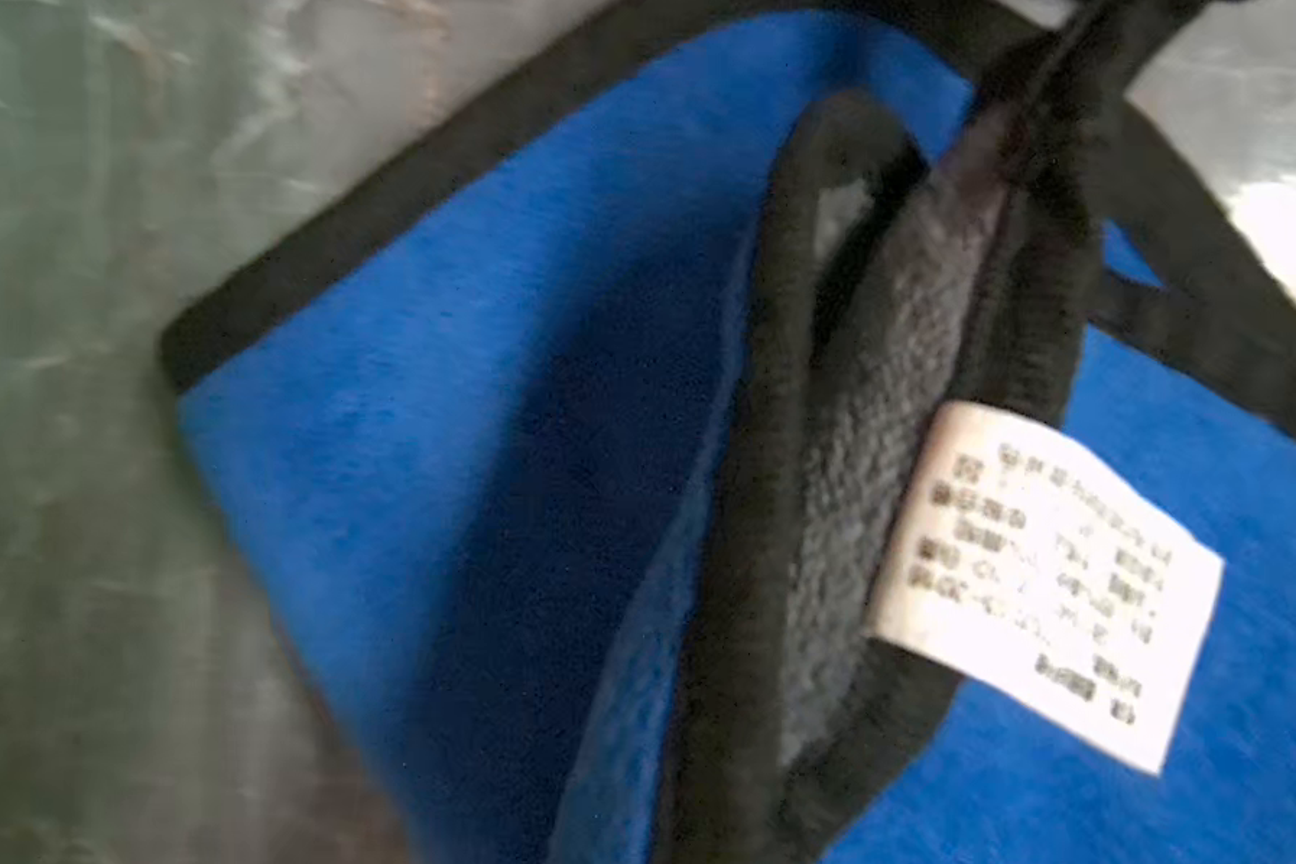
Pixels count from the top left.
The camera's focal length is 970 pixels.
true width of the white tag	1.1 inches.
